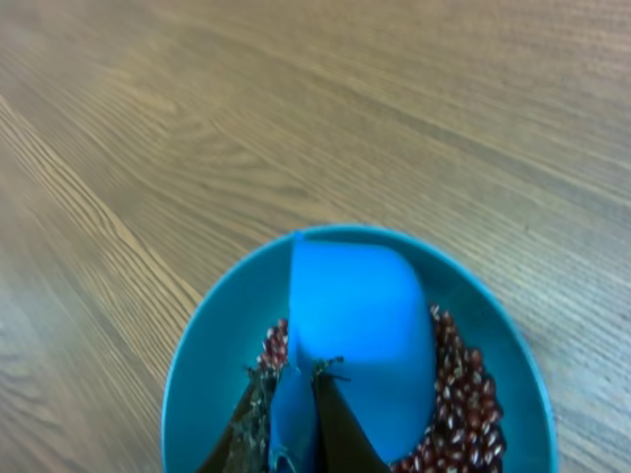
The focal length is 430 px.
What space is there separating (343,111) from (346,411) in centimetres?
30.5

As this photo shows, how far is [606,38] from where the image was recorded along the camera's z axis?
28.5 centimetres

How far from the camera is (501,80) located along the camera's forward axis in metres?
0.303

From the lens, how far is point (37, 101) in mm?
532

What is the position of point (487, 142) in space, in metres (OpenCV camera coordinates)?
(0.117, -0.064, 0.293)

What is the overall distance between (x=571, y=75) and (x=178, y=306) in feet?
1.095

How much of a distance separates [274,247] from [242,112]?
0.221 metres

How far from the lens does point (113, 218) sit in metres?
0.410

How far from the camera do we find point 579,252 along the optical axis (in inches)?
9.89

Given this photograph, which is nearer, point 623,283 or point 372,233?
point 372,233

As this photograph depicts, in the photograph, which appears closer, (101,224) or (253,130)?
(253,130)

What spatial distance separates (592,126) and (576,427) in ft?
0.589

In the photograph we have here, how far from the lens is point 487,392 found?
0.198m

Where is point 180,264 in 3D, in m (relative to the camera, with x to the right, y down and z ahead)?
(-0.115, 0.024, 0.360)

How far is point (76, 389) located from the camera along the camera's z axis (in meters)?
0.361

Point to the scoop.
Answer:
(356, 315)

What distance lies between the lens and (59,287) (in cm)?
41.0

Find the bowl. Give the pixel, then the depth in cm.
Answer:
(197,368), 22.0 cm
